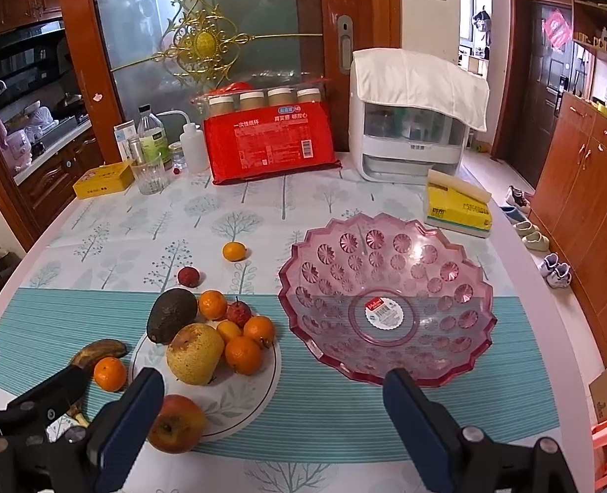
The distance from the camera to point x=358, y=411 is twelve inches.
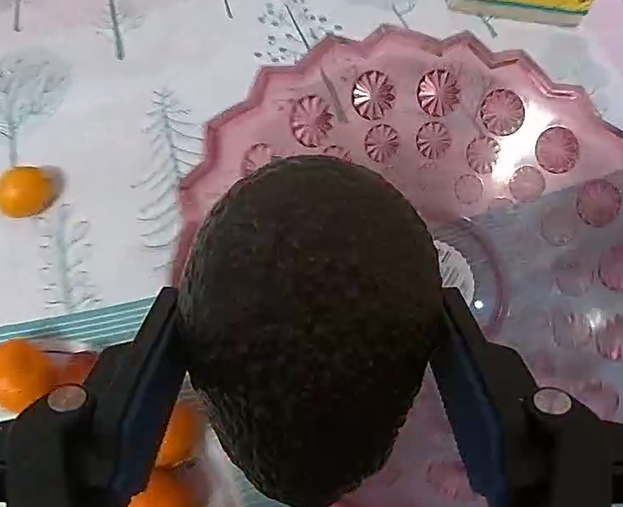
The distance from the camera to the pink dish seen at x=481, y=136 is twelve inches.
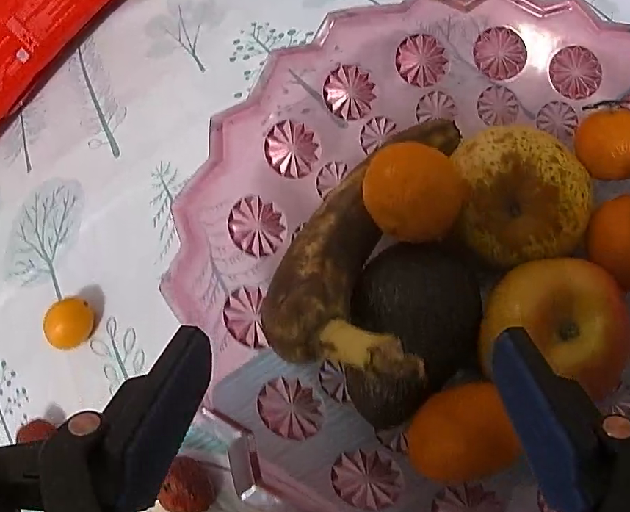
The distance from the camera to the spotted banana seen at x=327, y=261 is seven inches.
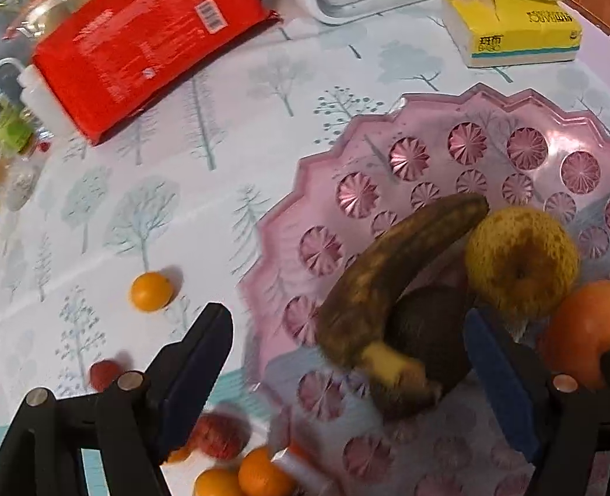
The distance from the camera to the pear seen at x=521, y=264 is six inches.
